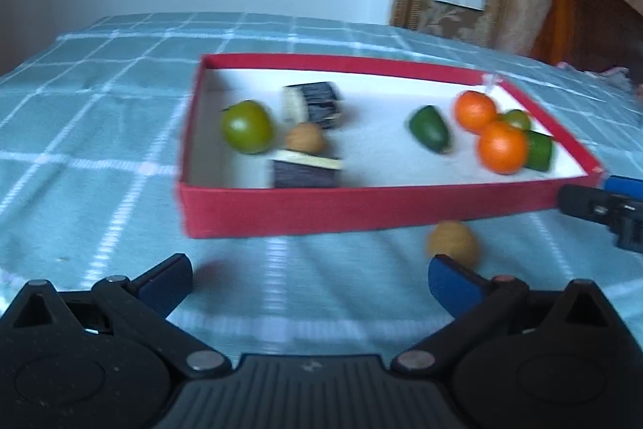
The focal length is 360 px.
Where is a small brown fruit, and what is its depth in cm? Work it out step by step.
Pixel: (307, 137)
Edges: (287, 133), (325, 141)
Size in the image = √((325 - 287)² + (141 - 133)²) = 39 px
Real size ≈ 2.3 cm
Depth = focal length · real size / size in the image = 360 · 2.3 / 39 = 21.2 cm
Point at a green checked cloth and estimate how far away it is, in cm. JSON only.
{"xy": [55, 167], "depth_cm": 19.9}
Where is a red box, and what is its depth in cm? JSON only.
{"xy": [395, 187], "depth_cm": 16.9}
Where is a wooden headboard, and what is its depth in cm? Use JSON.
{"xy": [591, 30], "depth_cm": 96.3}
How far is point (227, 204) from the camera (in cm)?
15.5
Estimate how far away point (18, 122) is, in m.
0.237
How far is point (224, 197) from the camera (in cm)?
15.1
